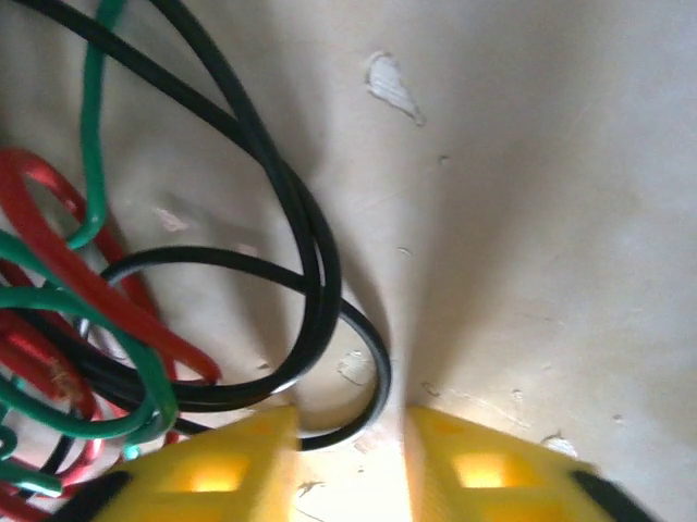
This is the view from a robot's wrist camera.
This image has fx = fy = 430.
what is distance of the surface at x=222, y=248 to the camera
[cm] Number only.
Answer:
8.2
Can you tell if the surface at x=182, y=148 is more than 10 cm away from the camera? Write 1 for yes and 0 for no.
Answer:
0
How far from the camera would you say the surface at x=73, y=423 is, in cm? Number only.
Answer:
7.8
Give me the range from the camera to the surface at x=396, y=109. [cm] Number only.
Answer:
6.9
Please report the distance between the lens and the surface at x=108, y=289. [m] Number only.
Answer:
0.068
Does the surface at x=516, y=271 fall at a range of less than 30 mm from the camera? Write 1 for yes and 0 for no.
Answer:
0
